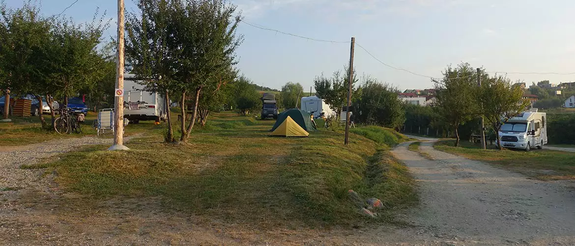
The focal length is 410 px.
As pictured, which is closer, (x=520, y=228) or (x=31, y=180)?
(x=520, y=228)

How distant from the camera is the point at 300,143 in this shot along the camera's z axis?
57.0ft

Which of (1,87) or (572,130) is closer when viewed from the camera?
(1,87)

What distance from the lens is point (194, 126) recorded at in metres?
23.9

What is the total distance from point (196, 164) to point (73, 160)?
2.81 meters

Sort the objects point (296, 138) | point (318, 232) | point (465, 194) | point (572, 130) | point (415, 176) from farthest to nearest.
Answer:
point (572, 130)
point (296, 138)
point (415, 176)
point (465, 194)
point (318, 232)

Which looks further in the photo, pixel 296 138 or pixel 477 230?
pixel 296 138

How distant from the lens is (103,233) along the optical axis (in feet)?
16.3

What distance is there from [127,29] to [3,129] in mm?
7791

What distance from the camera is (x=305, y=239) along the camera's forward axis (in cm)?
512

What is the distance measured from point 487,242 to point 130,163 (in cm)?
719

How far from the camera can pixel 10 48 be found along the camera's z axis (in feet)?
48.4

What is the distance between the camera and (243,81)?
54.2m

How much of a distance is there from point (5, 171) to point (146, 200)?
3.59 meters

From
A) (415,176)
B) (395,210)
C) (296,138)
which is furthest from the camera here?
(296,138)

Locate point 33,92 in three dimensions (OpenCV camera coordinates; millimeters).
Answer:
(-9369, -1134, 15031)

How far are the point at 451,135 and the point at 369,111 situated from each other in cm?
1367

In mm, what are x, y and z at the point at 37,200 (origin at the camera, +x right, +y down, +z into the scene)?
(-3852, 1201, 6277)

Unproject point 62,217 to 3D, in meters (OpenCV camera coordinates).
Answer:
(-3.06, 1.28, 5.53)

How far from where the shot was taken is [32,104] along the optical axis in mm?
25594

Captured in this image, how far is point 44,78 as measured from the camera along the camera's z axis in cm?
1440

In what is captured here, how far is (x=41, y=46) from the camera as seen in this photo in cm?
1452

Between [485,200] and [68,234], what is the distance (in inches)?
286
